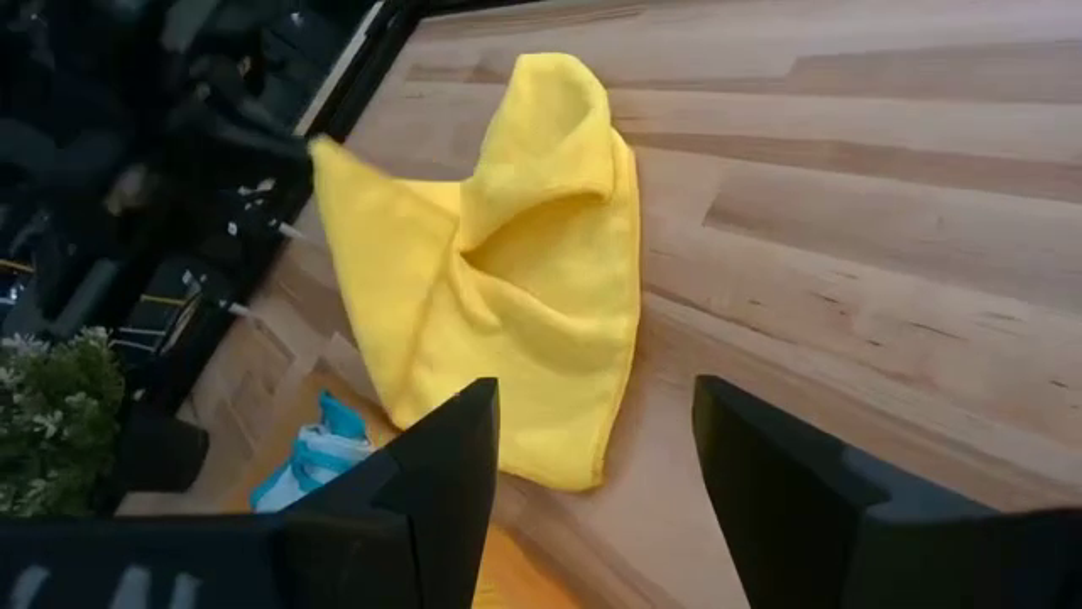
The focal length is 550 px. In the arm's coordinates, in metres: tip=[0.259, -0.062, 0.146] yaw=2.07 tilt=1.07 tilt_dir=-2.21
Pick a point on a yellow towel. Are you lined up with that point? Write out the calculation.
Yellow towel: pixel (486, 261)
Going straight down, the gripper lands at: (824, 526)
Gap right in the image ≈ -0.180 m
Gap up in the image ≈ 0.199 m
Image right, in the arm's axes = (cos(yaw), sin(yaw)) = (cos(2.07), sin(2.07)) = (-0.479, 0.878)
Image up, in the arm's axes = (-sin(yaw), cos(yaw)) = (-0.878, -0.479)
Move = gap right × image right + gap up × image up = -0.180 × (-0.479, 0.878) + 0.199 × (-0.878, -0.479) = (-0.089, -0.253) m
Target = tip + move = (0.259, -0.062) + (-0.089, -0.253) = (0.170, -0.315) m
Length of the move = √((-0.089)² + (-0.253)²) = 0.268 m
Lined up (within 0.02 m)? 0.268 ≥ 0.02, so no
